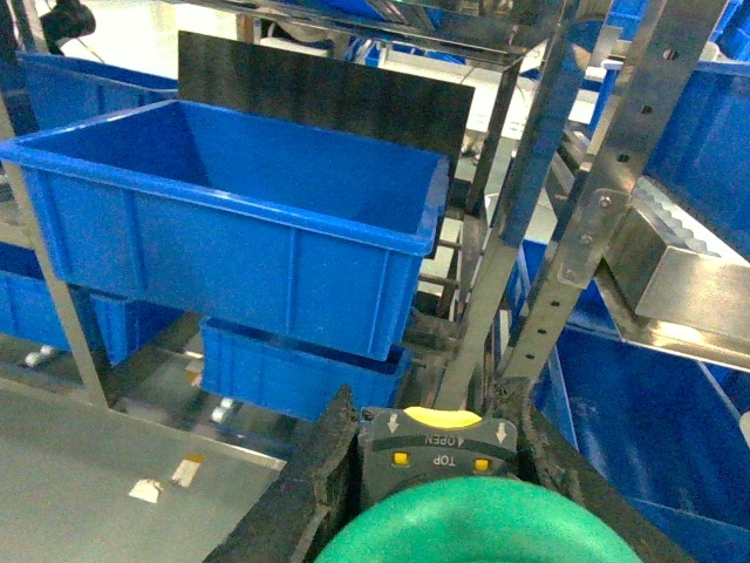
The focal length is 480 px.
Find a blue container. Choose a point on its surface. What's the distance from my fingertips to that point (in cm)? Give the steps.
Where the fingertips would meet: pixel (424, 398), depth ≈ 10.1 cm
Blue container: pixel (285, 375), depth ≈ 93.3 cm
Ahead = object depth − fingertip depth = 93.3 − 10.1 = 83.2 cm
Right of the fingertips ≈ -20.0 cm
Down from the fingertips ≈ 14.4 cm
Straight-line distance = √(ahead² + right² + down²) = √(83.2² + (-20.0)² + 14.4²) = 86.8 cm
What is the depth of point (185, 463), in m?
1.132
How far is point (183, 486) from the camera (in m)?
1.089
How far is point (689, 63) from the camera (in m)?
0.438
